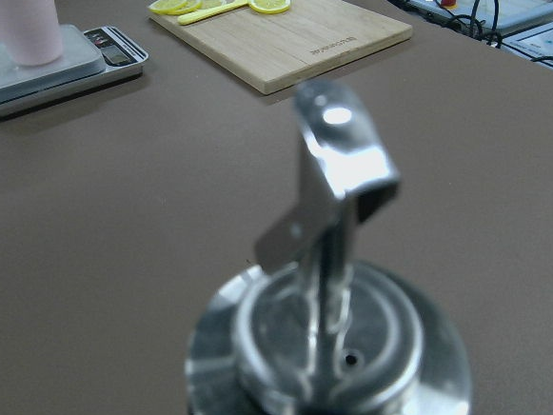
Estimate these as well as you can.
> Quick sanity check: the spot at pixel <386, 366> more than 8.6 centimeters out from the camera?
Yes.
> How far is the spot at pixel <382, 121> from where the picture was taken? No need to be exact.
Approximately 45 centimeters.
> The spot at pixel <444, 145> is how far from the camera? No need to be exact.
Approximately 42 centimeters.
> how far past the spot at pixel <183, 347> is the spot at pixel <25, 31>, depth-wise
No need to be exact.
Approximately 18 centimeters.
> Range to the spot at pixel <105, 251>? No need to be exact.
Approximately 33 centimeters.
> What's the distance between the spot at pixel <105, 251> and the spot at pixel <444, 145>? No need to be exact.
Approximately 31 centimeters.
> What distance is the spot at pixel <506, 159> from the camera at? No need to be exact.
Approximately 40 centimeters.
